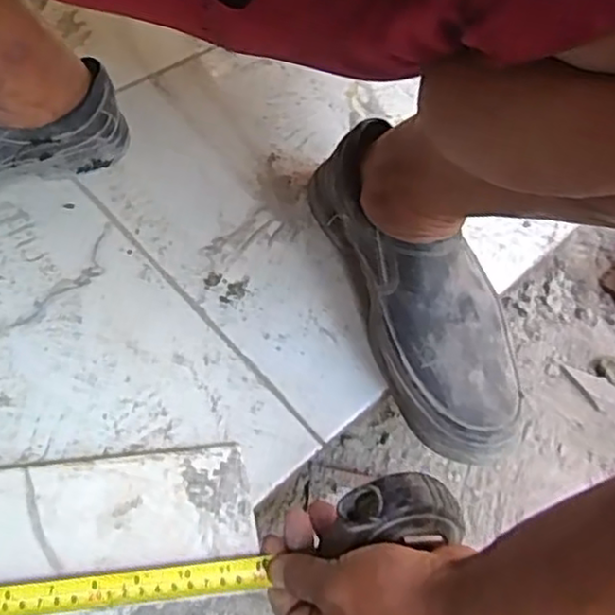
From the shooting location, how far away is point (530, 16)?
0.227m

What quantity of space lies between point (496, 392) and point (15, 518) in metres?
0.337

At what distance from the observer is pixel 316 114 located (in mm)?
705

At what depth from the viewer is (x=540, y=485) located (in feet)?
2.001

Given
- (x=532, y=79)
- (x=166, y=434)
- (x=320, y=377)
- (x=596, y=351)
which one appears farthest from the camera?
(x=596, y=351)

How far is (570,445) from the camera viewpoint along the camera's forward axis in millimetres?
643

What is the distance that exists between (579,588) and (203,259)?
0.362 m

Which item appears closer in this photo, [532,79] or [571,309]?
[532,79]

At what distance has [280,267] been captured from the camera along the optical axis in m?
0.580

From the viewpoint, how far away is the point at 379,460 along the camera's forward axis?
1.895 ft

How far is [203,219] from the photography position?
0.594 metres

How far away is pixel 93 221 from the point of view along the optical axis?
1.860 feet

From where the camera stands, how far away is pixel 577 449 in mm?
642

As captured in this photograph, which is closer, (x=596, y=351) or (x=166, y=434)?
(x=166, y=434)

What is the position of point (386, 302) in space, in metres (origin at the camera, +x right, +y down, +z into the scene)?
(0.055, -0.006, 0.521)

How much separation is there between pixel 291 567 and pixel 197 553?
60 millimetres

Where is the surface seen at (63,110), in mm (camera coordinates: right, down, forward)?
(-203, -165, 524)

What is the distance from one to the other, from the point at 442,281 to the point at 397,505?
173mm

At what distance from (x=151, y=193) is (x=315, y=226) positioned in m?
0.152

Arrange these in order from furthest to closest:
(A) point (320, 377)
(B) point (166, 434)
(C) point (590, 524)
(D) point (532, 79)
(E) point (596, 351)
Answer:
(E) point (596, 351) > (A) point (320, 377) > (B) point (166, 434) > (C) point (590, 524) > (D) point (532, 79)

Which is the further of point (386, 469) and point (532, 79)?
point (386, 469)

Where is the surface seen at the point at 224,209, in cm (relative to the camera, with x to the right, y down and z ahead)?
(-7.6, -9.0, 60.4)

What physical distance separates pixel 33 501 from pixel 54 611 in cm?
6.5
